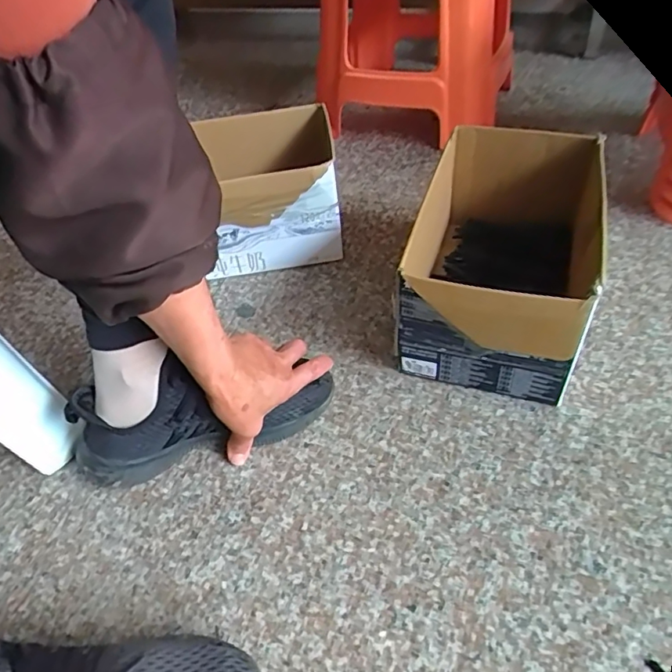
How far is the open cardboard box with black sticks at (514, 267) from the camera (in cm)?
58.0
